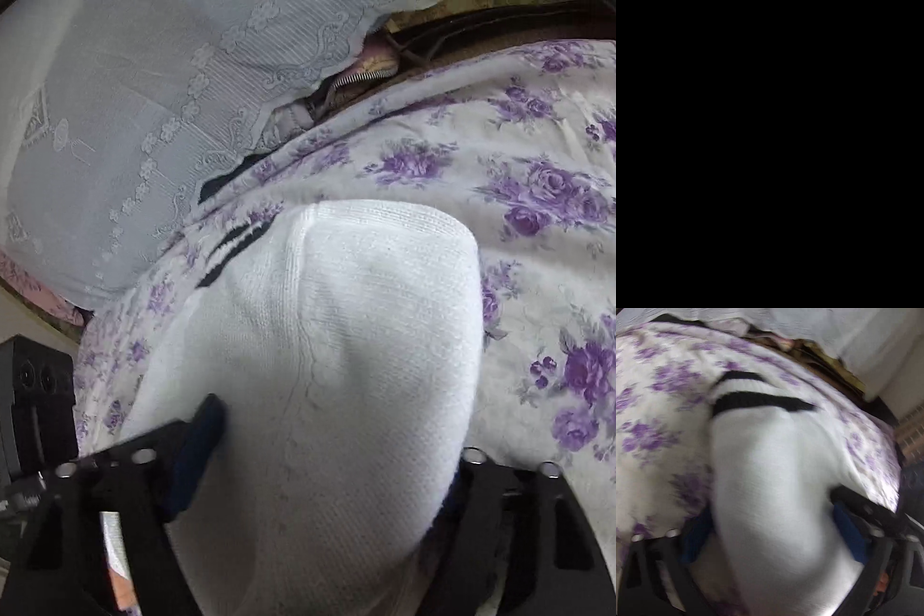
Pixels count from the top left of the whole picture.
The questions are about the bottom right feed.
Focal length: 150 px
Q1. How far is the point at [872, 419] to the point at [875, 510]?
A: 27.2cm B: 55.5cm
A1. B: 55.5cm

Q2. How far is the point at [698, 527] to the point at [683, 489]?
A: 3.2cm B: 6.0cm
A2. A: 3.2cm

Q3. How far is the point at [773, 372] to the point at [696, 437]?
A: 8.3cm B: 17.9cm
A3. B: 17.9cm

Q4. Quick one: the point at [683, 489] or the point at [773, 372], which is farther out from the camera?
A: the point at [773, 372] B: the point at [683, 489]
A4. A: the point at [773, 372]

